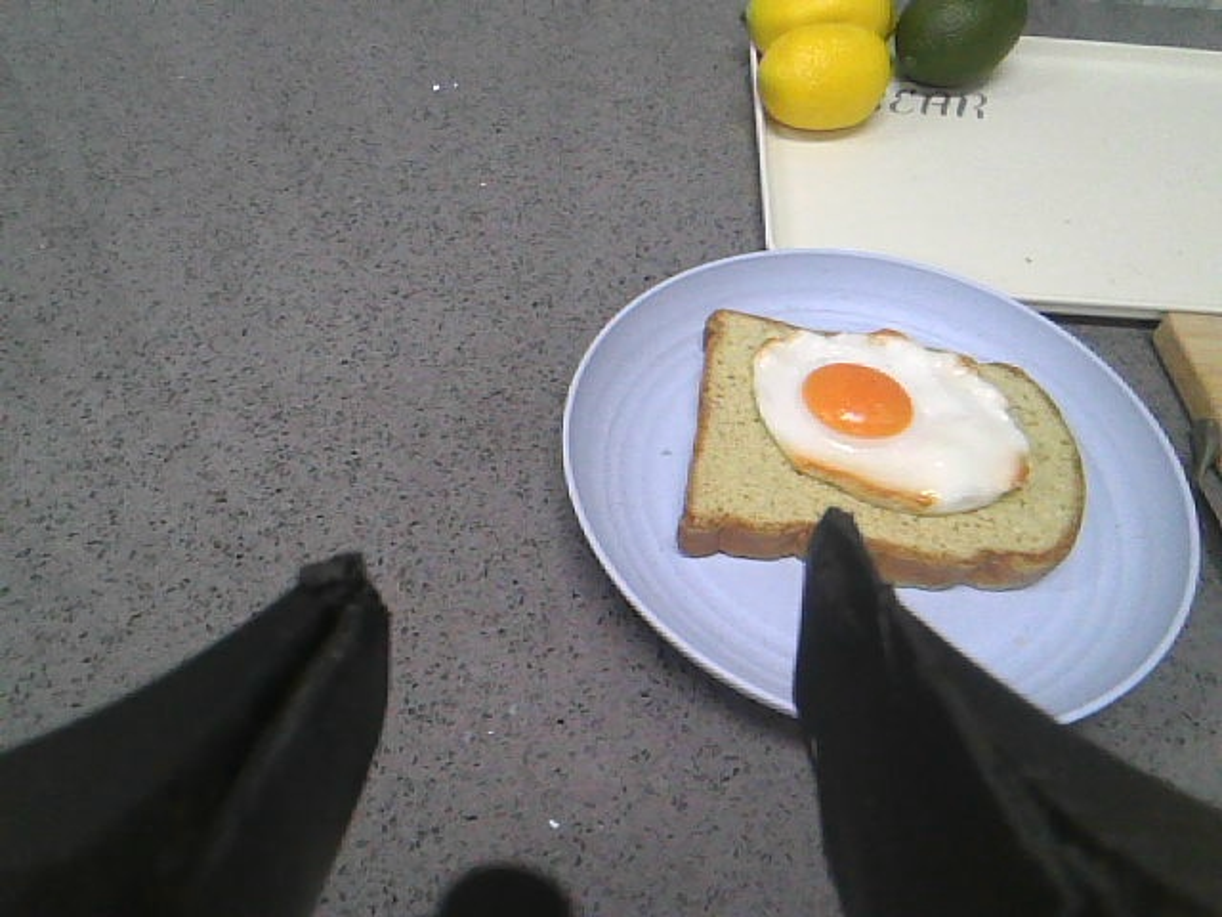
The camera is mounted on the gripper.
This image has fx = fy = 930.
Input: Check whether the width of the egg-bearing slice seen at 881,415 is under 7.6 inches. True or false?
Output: true
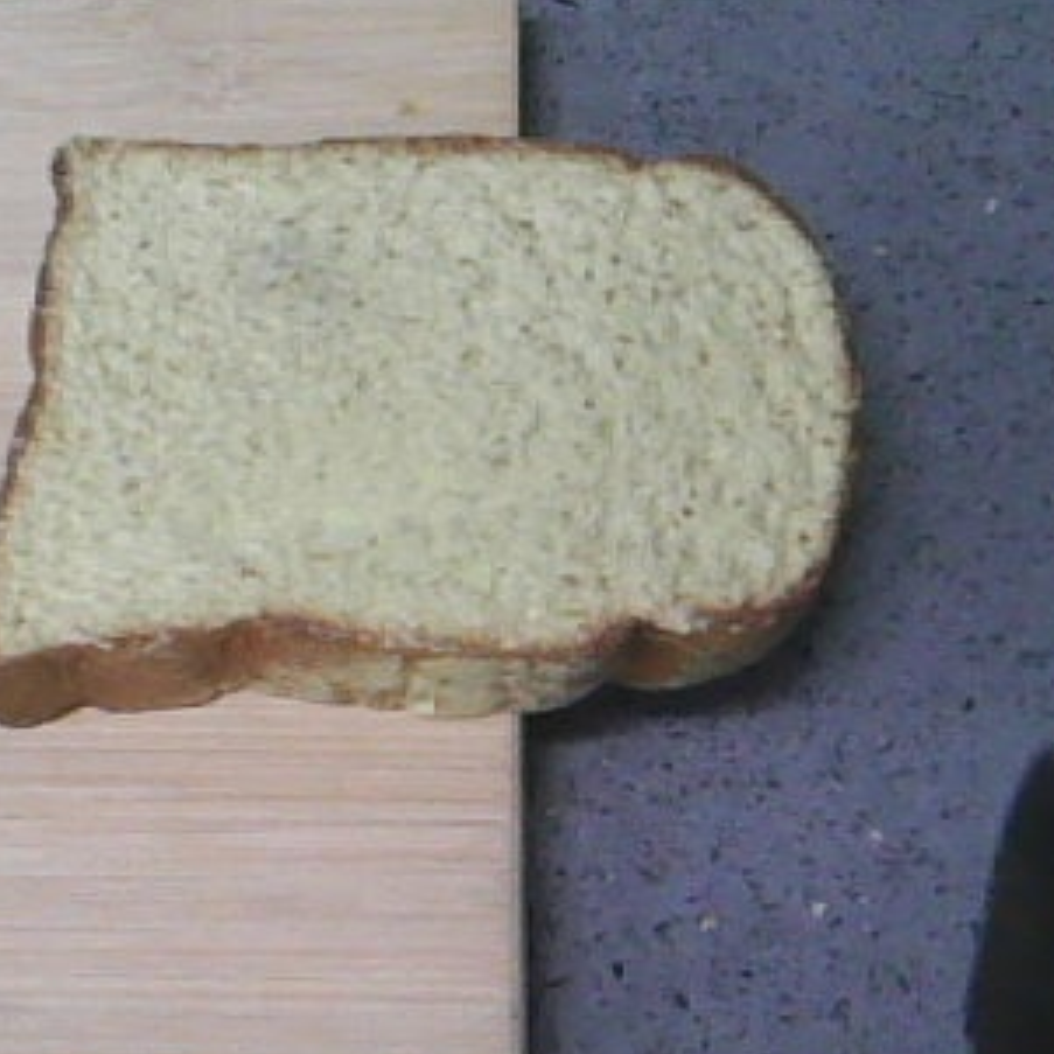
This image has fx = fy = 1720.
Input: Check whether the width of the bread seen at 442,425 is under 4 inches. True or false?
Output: false
